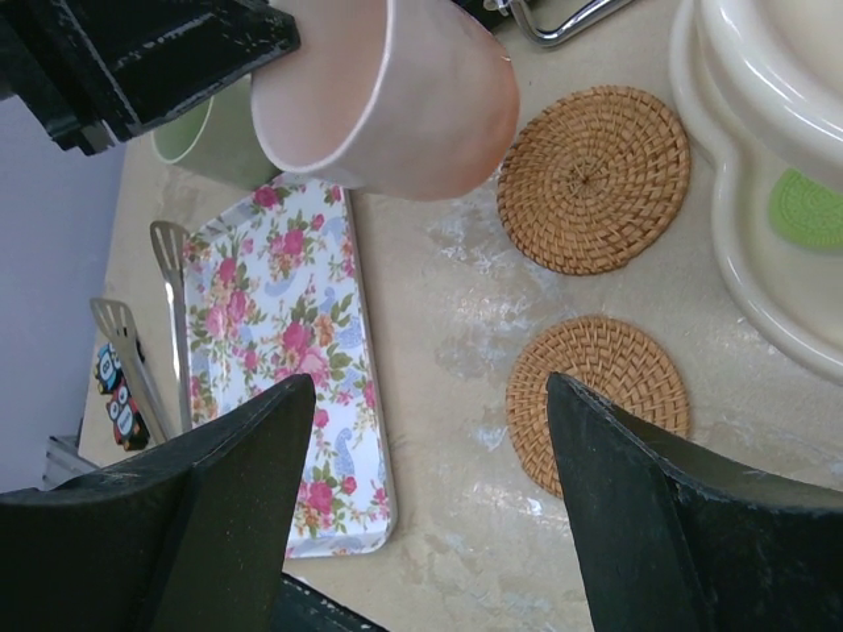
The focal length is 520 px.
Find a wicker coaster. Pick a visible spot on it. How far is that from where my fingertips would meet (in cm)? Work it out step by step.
Where the fingertips would meet: pixel (427, 386), depth: about 14.9 cm
Wicker coaster: pixel (593, 184), depth: about 28.5 cm
Ahead = object depth - fingertip depth = 28.5 - 14.9 = 13.6 cm
Right of the fingertips: about 9.0 cm
Down from the fingertips: about -9.5 cm
Distance = sqrt(ahead^2 + right^2 + down^2) = sqrt(13.6^2 + 9.0^2 + (-9.5)^2) = 18.9 cm
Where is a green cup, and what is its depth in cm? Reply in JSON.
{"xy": [212, 141], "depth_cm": 37.9}
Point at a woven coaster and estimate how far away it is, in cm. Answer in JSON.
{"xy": [598, 349], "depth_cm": 27.4}
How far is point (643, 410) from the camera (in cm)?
25.9
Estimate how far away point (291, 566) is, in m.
0.393
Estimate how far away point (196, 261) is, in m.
0.501
